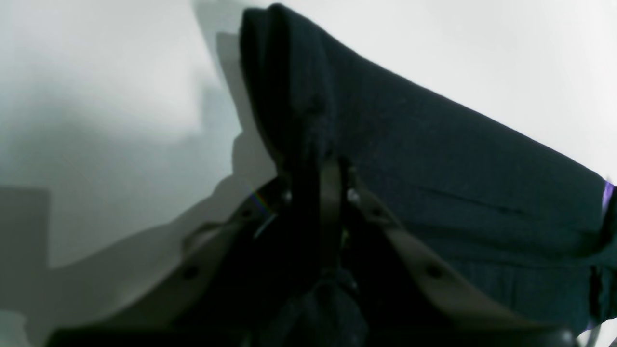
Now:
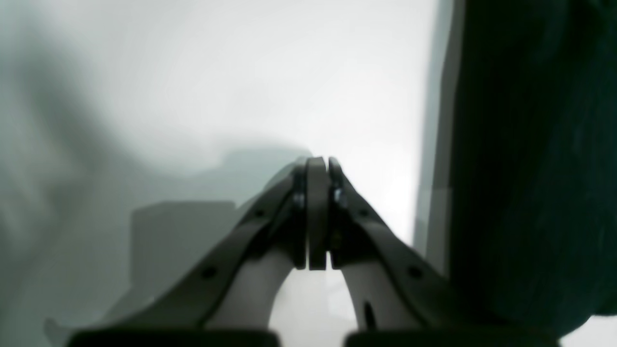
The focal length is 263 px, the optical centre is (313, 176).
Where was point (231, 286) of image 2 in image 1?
on the gripper
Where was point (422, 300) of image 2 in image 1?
on the gripper
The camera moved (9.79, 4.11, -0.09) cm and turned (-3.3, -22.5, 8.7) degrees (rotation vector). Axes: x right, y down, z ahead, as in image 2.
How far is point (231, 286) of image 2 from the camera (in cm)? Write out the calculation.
In image 1: it moves with the camera, so can't triangulate
Depth by eye ~ 5.7 cm
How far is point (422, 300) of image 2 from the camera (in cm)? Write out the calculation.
In image 1: it moves with the camera, so can't triangulate
Depth by eye ~ 5.3 cm
